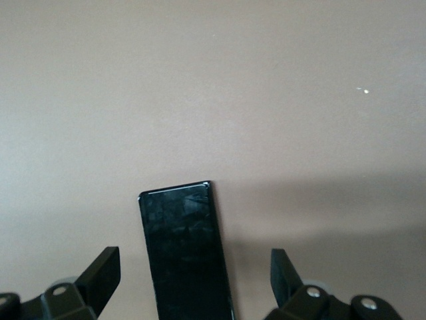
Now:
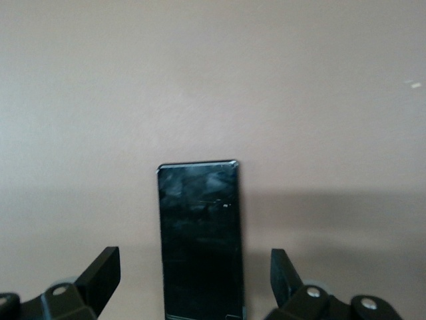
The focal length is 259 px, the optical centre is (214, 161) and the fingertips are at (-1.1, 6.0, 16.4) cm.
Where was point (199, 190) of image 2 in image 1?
[178, 212]
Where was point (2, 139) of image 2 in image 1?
out of view
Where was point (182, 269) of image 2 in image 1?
[171, 288]
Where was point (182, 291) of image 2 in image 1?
[173, 309]
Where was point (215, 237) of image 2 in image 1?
[198, 255]
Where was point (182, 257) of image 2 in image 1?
[170, 277]
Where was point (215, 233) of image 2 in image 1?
[198, 251]
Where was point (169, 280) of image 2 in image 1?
[161, 299]
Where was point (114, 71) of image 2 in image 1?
[89, 110]
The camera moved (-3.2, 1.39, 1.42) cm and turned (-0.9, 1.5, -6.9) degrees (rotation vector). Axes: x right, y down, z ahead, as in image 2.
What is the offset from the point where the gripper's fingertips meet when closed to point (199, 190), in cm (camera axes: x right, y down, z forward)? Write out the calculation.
In image 1: (178, 212)
Lens distortion: small
Corrected for the turn = (178, 212) rotated by (0.9, -1.5, 6.9) degrees = (166, 203)
Parallax in x = 166 - 199 = -33 px
Pixels from centre = 166 - 214 = -48 px
Depth = (focal length * move right - pixels from centre * move ahead) / parallax = (259 * (-3.2) - (-48) * 1.42) / (-33) = (-828.8 - (-68.16)) / (-33) = -760.64 / (-33) = 23.0 cm
Right of the camera = (x - centre x) * depth / focal length = (199 - 214) * 23.0 / 259 = -1.3 cm
Down from the camera = (y - centre y) * depth / focal length = (190 - 161) * 23.0 / 259 = 2.6 cm
From the fingertips = (right, down, depth) - fingertips = (-1.3, 2.6, 23.0) - (-1.1, 6.0, 16.4) = (-0.2, -3.4, 6.6) cm
Between the fingers? no
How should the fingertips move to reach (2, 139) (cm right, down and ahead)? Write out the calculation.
In image 1: out of view, so can't triangulate
Estimated depth ≈ 26.7 cm
Right of the camera ≈ -22.2 cm
Down from the camera ≈ -2.2 cm
From the fingertips = (right, down, depth) - fingertips = (-22.2, -2.2, 26.7) - (-1.1, 6.0, 16.4) = (-21.1, -8.2, 10.3) cm
Between the fingers? no
